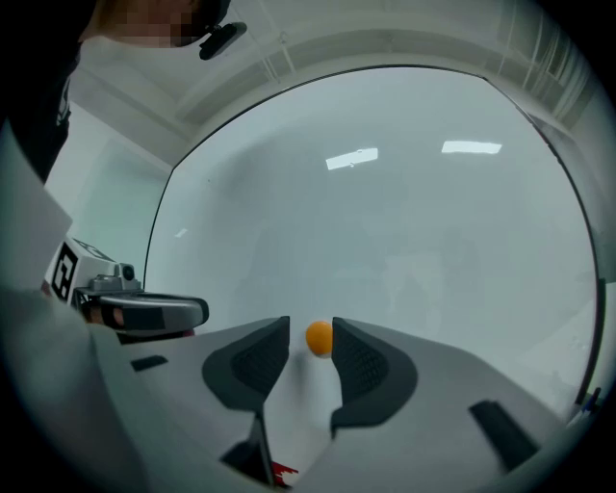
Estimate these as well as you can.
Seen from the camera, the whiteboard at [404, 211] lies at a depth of 5.3 inches.
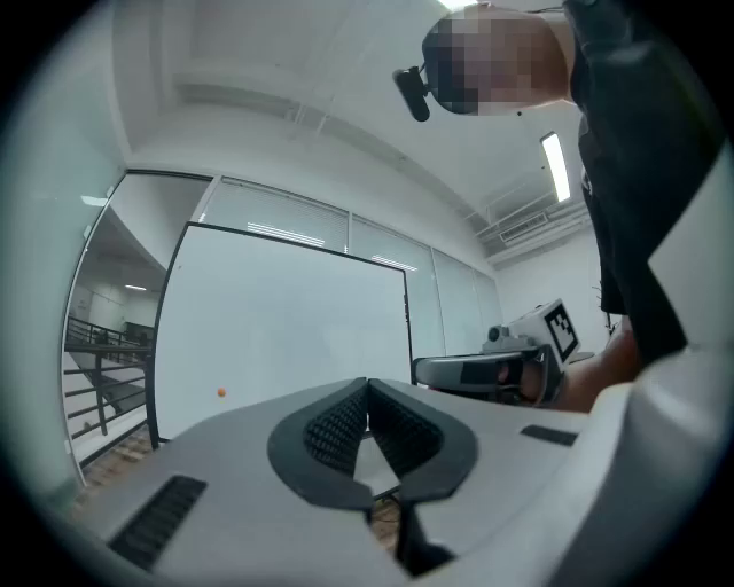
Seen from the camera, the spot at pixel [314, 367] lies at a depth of 27.7 inches.
